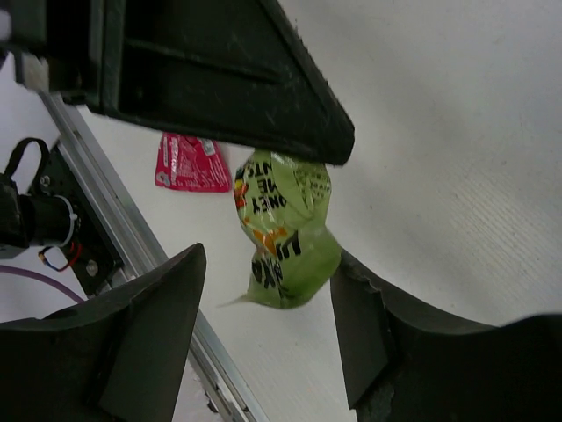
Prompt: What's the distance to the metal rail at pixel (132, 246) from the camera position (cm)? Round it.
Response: 42 centimetres

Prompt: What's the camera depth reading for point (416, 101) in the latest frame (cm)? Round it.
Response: 27 centimetres

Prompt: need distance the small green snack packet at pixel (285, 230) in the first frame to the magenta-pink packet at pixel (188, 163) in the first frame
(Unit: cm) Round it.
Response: 26 centimetres

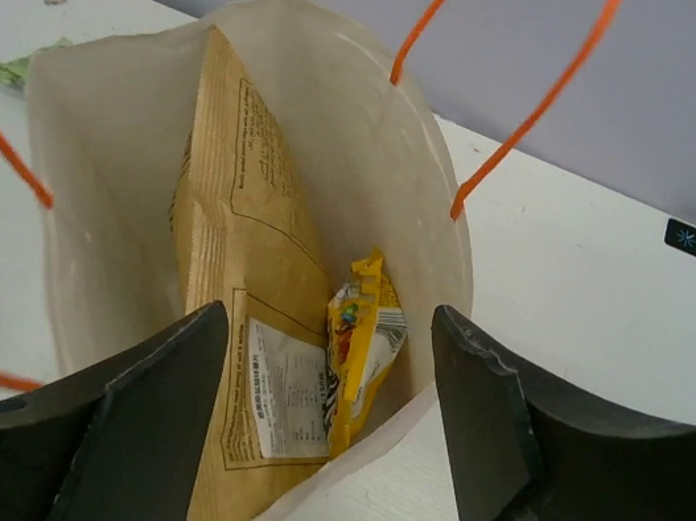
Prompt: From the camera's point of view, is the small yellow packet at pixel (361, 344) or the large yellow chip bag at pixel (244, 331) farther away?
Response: the small yellow packet

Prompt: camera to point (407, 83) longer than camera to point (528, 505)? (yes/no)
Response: yes

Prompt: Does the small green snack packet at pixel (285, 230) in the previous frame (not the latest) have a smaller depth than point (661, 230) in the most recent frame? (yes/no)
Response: yes

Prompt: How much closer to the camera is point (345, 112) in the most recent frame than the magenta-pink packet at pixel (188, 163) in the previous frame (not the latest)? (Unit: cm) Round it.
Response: 6 centimetres

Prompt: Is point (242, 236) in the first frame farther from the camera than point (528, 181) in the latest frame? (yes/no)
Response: no

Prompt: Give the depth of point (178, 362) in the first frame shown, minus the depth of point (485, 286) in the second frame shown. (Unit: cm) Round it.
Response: -37 centimetres

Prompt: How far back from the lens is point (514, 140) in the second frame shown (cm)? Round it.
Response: 54 centimetres

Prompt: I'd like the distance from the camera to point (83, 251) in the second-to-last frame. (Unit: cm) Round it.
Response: 43 centimetres

